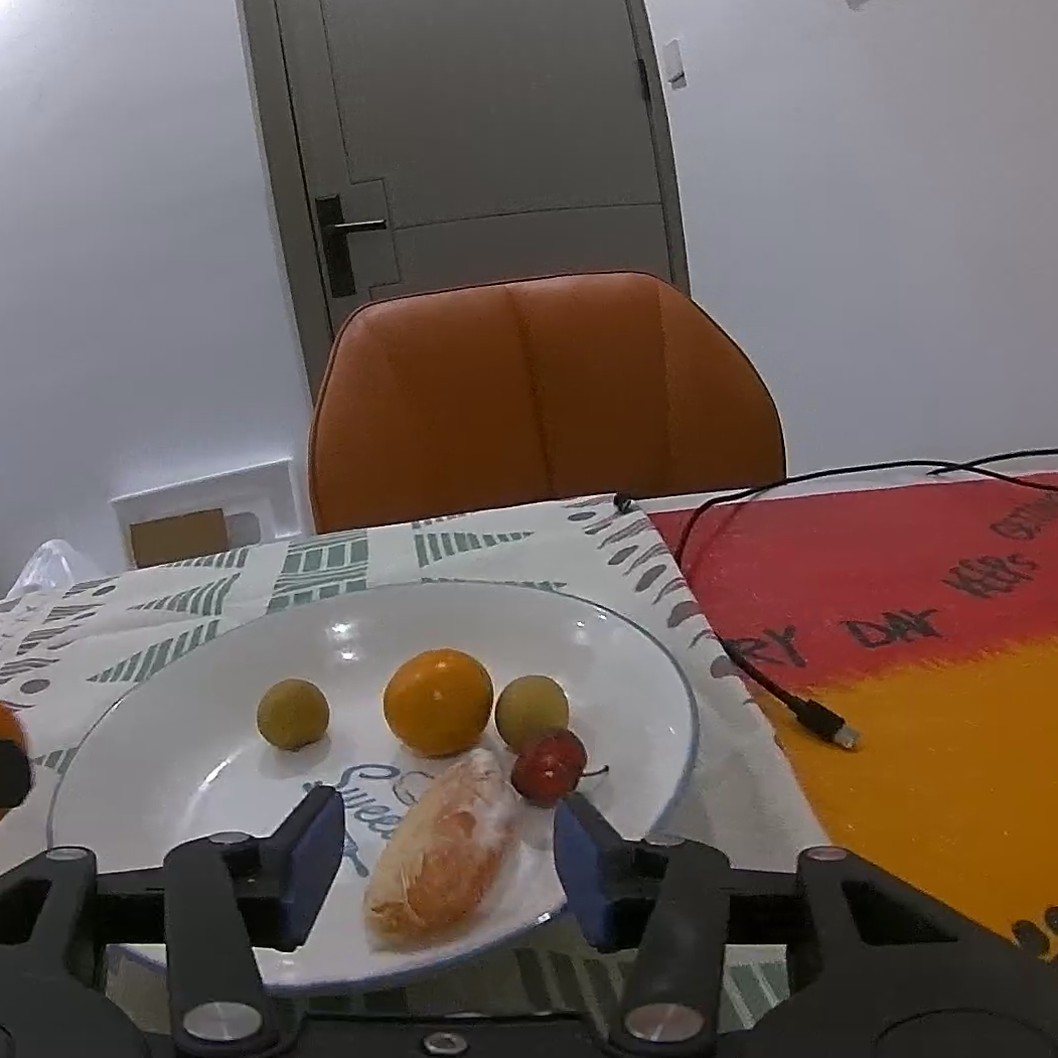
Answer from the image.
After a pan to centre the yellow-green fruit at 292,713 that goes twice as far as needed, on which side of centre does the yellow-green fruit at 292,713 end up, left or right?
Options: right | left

right

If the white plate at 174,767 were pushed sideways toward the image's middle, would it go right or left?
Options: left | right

right

